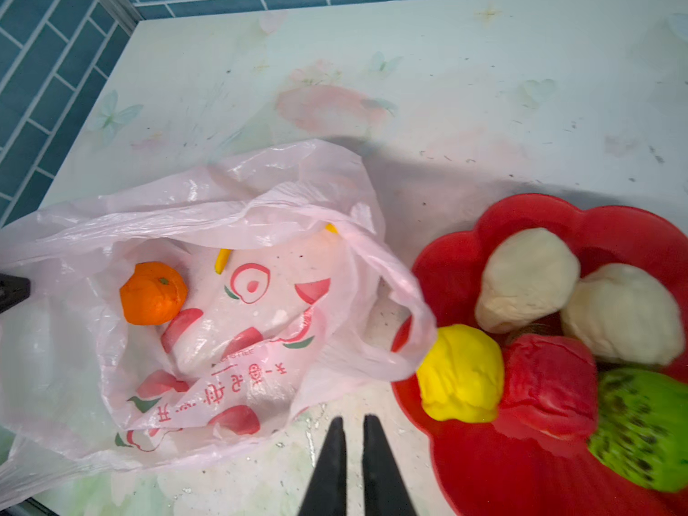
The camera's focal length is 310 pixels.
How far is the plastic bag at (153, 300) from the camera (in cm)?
26.7
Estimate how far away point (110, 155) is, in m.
0.502
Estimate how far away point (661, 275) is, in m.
0.241
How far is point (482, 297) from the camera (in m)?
0.265
